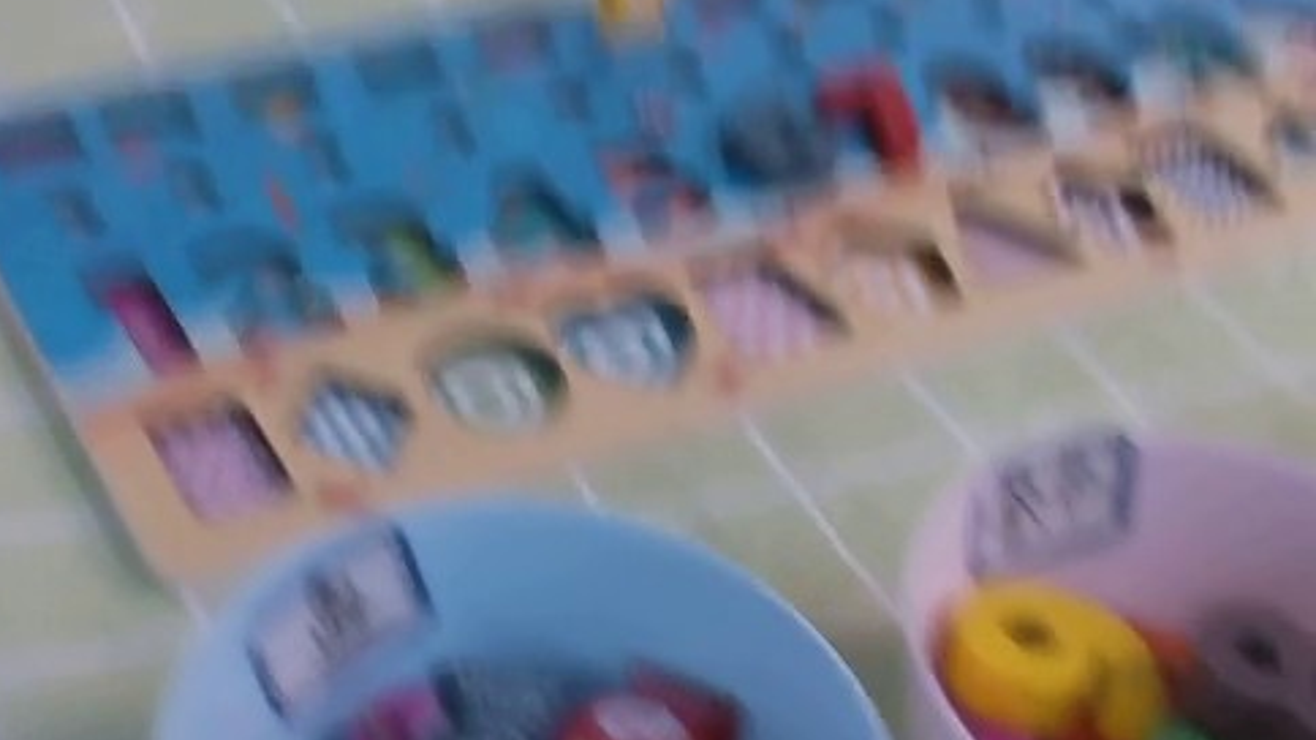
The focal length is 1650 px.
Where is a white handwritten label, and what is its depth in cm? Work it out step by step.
Pixel: (1053, 504)
Edge pixels: (968, 527), (1138, 477)
Size in the image = √((1138 − 968)² + (527 − 477)²) = 177 px
Real size ≈ 3.8 cm
Distance from the camera = focal length × real size ÷ size in the image = 1650 × 3.8 ÷ 177 = 35.4 cm
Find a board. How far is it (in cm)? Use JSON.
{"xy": [490, 246], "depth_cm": 44.5}
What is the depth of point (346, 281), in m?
0.432
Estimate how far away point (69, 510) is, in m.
0.377
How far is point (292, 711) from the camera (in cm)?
31.5
